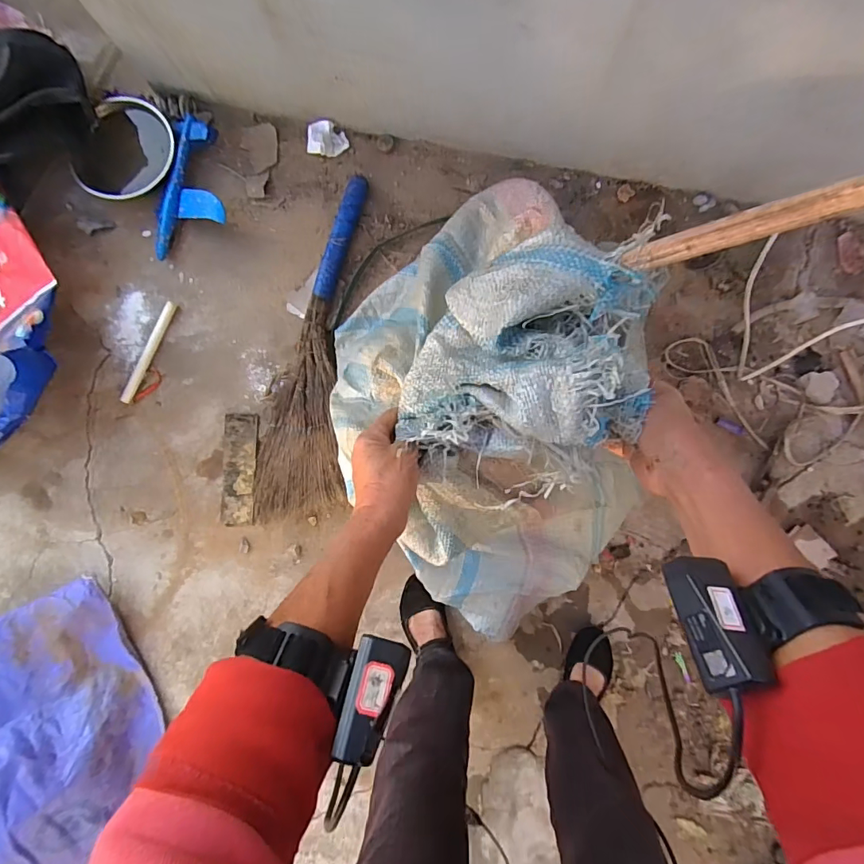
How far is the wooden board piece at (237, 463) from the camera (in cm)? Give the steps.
Edges: (242, 413), (236, 526)
Real span ≈ 24.5 cm
Span in pixels = √((242 − 236)² + (526 − 413)²) = 113 px
Focal length ≈ 460 px
Distance from the camera = focal length × real span / span in pixels = 460 × 24.5 / 113 = 99.7 cm
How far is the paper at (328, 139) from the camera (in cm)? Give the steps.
Edges: (306, 143), (349, 143)
Real span ≈ 9.7 cm
Span in pixels = 349 − 306 = 43 px
Distance from the camera = focal length × real span / span in pixels = 460 × 9.7 / 43 = 103.8 cm
